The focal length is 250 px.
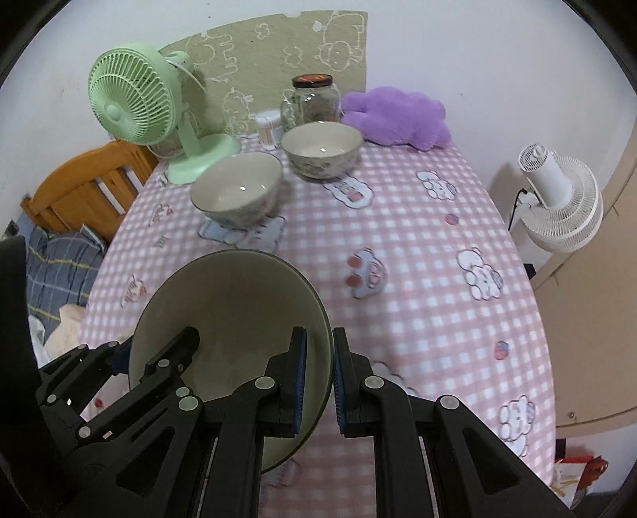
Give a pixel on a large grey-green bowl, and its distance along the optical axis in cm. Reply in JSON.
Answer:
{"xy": [227, 311], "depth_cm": 14.6}

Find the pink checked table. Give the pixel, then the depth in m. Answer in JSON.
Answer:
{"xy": [422, 279], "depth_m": 0.272}

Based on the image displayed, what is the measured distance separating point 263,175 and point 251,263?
0.763 ft

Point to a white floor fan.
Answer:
(557, 195)

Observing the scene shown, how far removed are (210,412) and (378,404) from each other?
55mm

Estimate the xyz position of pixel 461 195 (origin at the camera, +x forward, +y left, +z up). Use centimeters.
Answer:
(34.5, -24.3, 13.0)

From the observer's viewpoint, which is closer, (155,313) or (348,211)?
(155,313)

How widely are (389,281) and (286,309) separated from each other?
0.579 ft

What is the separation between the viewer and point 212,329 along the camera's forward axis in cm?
14.8

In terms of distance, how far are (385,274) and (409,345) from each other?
3.46 inches

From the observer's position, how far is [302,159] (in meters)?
0.305

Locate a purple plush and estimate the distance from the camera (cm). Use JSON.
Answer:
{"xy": [398, 116], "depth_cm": 37.1}

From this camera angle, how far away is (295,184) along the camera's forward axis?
1.224ft

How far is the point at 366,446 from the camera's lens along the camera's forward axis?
0.610ft

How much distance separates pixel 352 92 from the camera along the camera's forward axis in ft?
1.300

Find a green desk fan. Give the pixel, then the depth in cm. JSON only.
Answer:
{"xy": [139, 100], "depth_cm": 21.0}

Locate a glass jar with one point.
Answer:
(311,102)

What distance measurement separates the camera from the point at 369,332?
245 millimetres

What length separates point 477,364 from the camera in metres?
0.213

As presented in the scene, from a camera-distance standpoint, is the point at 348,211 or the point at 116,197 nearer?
the point at 348,211

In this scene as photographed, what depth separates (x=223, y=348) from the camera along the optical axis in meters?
0.149

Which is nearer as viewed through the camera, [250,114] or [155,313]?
[155,313]

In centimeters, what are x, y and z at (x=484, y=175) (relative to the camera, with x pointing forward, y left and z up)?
(55.8, -49.7, 29.0)
